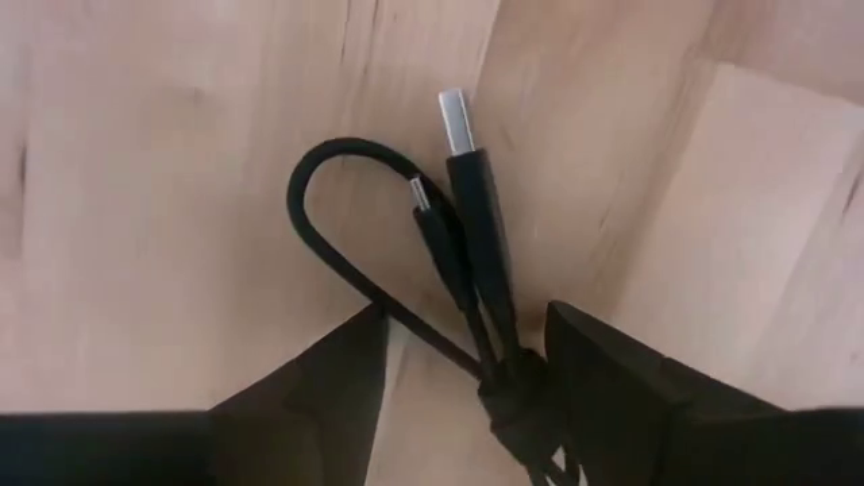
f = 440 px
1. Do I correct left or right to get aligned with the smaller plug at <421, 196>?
left
